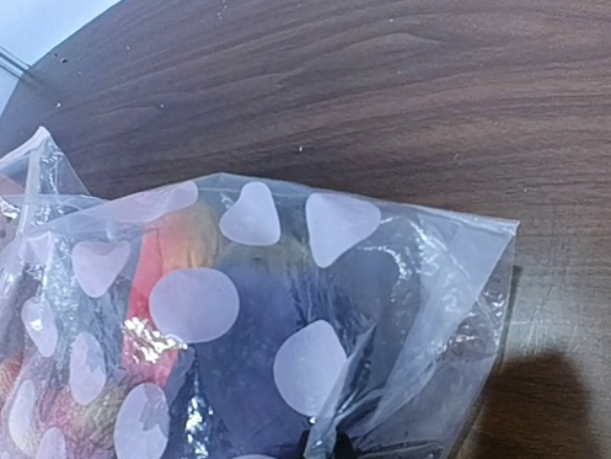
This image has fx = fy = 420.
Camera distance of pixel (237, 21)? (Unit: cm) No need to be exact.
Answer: Its depth is about 29cm.
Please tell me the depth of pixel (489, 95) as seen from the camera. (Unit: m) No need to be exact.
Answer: It's roughly 0.17m from the lens.
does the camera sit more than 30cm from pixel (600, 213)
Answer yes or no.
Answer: no
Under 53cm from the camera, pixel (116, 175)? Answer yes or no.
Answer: yes
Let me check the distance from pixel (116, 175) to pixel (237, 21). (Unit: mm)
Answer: My estimate is 150mm.
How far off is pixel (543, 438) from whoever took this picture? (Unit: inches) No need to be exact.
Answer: It's about 4in away.
